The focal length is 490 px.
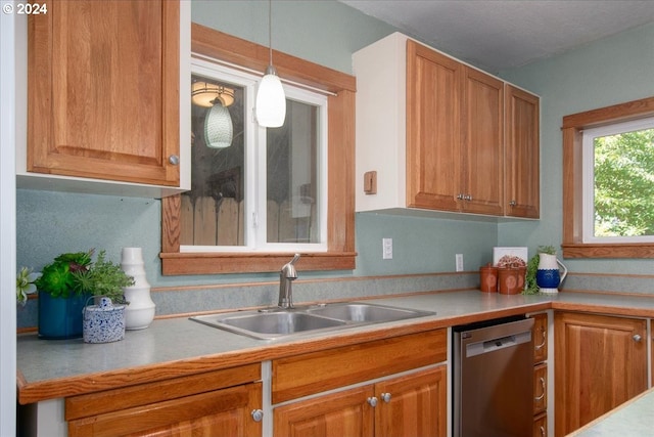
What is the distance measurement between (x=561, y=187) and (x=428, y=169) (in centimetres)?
125

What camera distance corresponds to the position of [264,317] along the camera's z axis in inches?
81.5

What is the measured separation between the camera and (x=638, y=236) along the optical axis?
2926 mm

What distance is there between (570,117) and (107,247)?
2.84 metres

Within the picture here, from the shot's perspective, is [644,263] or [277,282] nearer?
[277,282]

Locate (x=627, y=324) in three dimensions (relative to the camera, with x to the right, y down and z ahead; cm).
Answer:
(143, 50, 231)

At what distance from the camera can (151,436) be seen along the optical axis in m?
1.22

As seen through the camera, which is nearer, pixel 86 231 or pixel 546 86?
pixel 86 231

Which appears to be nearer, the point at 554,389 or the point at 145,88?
the point at 145,88

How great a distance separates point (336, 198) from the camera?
8.43 ft

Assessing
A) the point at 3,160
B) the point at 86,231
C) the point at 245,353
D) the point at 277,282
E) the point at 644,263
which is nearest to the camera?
the point at 3,160

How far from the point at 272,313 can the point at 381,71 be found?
1321 mm

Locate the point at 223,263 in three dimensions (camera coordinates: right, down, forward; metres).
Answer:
(-0.44, 0.19, 2.08)

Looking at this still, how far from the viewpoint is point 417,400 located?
187cm

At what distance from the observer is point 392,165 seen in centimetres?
240

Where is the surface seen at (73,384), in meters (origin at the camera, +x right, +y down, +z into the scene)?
(-0.56, 0.37, 1.08)

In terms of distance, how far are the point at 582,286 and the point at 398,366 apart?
6.02ft

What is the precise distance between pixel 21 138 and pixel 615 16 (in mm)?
2972

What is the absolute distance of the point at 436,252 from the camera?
121 inches

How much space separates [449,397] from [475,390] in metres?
0.15

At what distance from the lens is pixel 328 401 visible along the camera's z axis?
1.59m

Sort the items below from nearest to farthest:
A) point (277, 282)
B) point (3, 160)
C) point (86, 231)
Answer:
point (3, 160) < point (86, 231) < point (277, 282)

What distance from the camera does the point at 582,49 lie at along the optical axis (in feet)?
10.2
